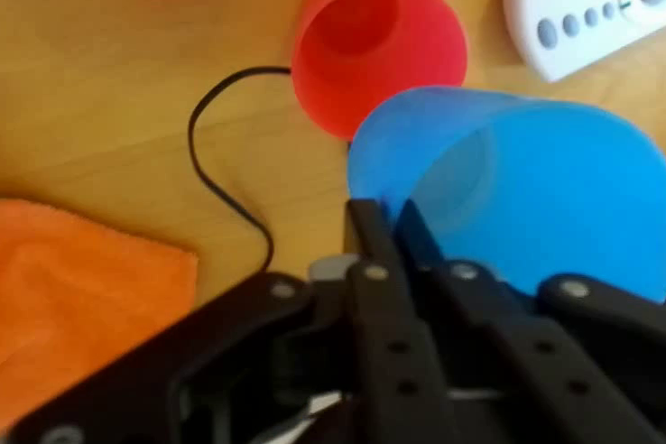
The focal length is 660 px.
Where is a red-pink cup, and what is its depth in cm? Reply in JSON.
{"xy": [378, 52], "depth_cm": 36.3}
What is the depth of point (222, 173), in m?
0.41
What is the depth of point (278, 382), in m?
0.12
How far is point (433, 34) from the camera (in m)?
0.34
